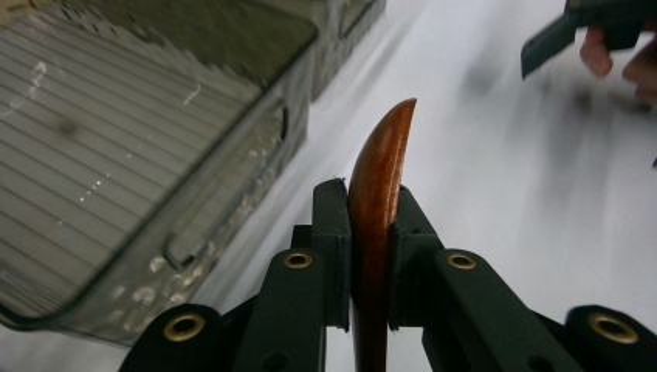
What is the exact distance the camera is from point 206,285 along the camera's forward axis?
0.167 m

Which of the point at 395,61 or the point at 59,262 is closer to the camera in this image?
the point at 59,262

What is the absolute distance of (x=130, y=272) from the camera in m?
0.104

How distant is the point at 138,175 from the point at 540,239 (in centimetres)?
24.0

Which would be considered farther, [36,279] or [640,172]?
[640,172]

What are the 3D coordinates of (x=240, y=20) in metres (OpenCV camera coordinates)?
(-0.048, -0.090, 0.182)

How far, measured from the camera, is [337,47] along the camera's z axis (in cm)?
22.9

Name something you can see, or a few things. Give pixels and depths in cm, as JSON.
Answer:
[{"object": "thin brown wooden utensil", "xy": [383, 146], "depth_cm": 8.5}]

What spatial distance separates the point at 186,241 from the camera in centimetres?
12.9

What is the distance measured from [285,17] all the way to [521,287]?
7.44 inches

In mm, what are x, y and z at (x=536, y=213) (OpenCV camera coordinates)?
(131, 17, 211)

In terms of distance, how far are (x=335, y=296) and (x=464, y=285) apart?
0.029 m

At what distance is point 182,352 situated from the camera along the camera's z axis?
0.166 ft

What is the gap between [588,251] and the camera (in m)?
0.200

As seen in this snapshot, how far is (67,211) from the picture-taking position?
7.02 inches

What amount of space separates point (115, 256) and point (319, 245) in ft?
0.199

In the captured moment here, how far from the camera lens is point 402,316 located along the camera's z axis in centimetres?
7.7

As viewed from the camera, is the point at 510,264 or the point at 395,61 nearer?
the point at 510,264
